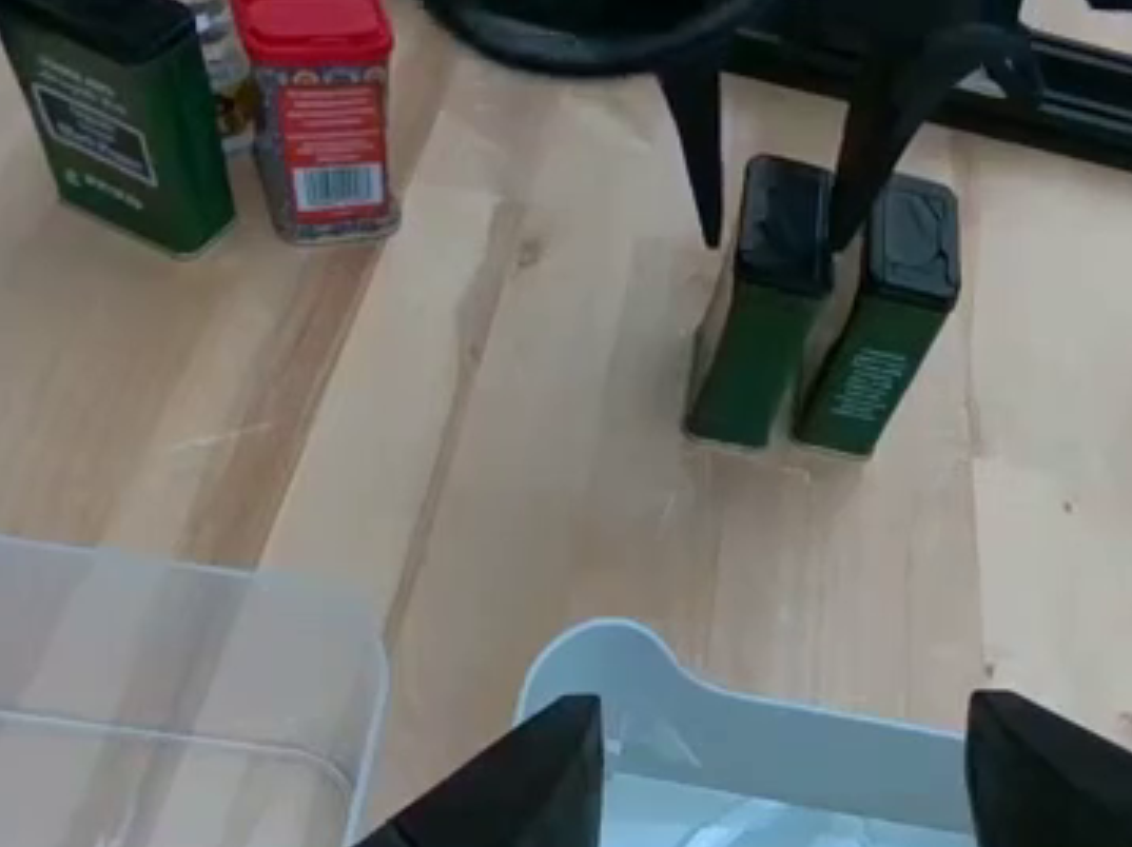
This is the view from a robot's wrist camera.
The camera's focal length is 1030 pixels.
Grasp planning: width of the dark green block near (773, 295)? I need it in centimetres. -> 3.1 cm
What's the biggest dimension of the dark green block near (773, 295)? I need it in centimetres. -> 9.4 cm
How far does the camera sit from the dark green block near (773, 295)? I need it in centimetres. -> 30.8 cm
